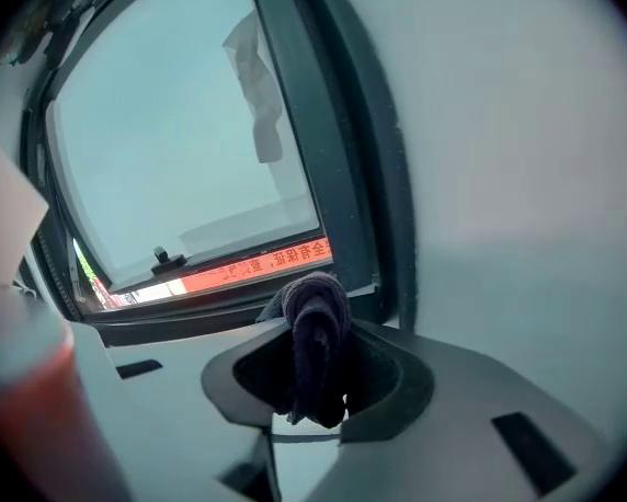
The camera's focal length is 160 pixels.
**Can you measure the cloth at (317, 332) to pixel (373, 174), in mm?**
about 106 millimetres

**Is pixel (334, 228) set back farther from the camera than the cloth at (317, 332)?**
yes

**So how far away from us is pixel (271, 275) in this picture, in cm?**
about 17.8 centimetres

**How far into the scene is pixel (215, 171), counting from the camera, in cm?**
about 27.3 centimetres

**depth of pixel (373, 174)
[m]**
about 0.105 metres

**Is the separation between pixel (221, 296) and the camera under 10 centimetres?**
no

